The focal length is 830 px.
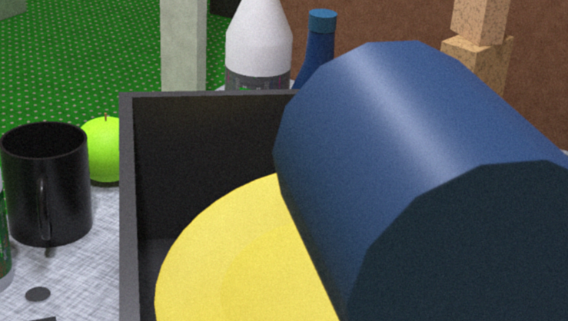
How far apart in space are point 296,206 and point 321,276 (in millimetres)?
32

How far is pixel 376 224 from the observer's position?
0.849 ft

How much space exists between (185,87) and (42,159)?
1550 mm

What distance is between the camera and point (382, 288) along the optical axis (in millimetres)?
265

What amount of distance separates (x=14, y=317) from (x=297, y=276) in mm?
277

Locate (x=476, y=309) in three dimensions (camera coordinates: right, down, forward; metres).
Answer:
(0.065, 0.050, 0.280)

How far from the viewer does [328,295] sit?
301 mm

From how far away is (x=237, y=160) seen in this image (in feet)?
2.835

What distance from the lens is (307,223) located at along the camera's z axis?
12.04 inches

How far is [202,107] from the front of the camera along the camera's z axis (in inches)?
32.61

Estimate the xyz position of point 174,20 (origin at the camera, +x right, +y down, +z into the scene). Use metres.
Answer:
(-0.300, -0.385, 2.284)

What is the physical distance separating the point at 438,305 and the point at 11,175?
653mm

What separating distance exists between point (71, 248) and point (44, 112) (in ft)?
5.933

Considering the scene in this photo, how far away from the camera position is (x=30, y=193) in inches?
33.11

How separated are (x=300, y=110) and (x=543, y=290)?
116 mm

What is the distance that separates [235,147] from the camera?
856 mm

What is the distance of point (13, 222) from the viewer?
34.27 inches

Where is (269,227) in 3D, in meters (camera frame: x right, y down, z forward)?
(-0.013, 0.060, 0.744)
